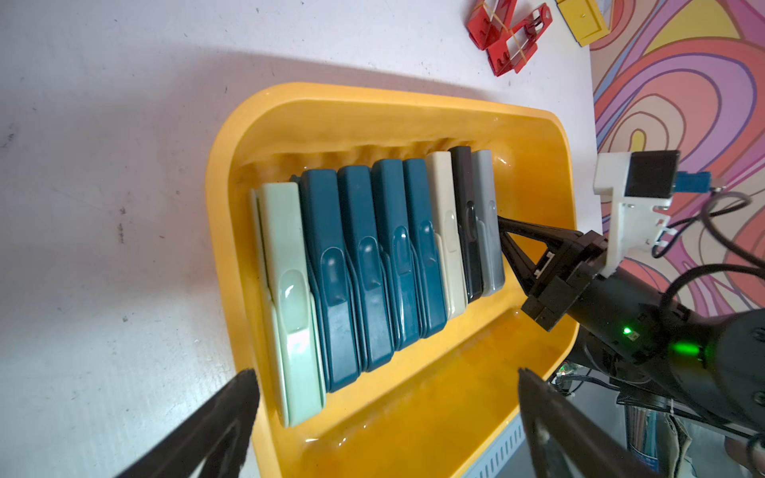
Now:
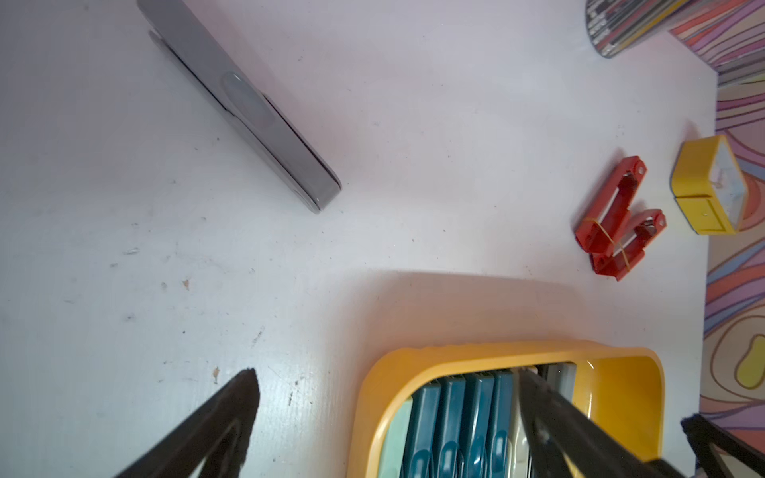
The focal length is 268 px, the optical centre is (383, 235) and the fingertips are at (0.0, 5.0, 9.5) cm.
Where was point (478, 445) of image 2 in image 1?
[402, 238]
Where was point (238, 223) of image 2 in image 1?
out of view
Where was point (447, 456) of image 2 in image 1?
[367, 253]
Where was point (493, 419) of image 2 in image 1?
[413, 211]
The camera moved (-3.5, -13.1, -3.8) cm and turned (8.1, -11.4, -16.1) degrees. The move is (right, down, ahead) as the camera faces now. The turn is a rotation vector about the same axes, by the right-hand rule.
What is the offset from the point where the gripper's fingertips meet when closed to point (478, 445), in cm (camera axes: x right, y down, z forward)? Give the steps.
Match in image 1: (402, 238)
Lens distortion: small, but non-square pixels can throw off triangulation
Depth ≈ 23.2 cm
Right of the camera ≈ 8.3 cm
Down from the camera ≈ 17.1 cm
Offset = (right, down, depth) - fingertips = (8.3, 17.1, 23.2) - (0.0, 5.0, 9.5) = (8.3, 12.1, 13.7) cm
If I closed now, would that point be between the fingertips? no
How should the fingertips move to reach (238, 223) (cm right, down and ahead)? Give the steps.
Match in image 1: out of view, so can't triangulate
Depth ≈ 18.9 cm
Right of the camera = (x - centre x) × depth / focal length = (238 - 383) × 18.9 / 268 = -10.2 cm
Down from the camera = (y - centre y) × depth / focal length = (223 - 235) × 18.9 / 268 = -0.8 cm
Offset = (right, down, depth) - fingertips = (-10.2, -0.8, 18.9) - (0.0, 5.0, 9.5) = (-10.2, -5.8, 9.4) cm
If I closed now, would that point be between the fingertips? no
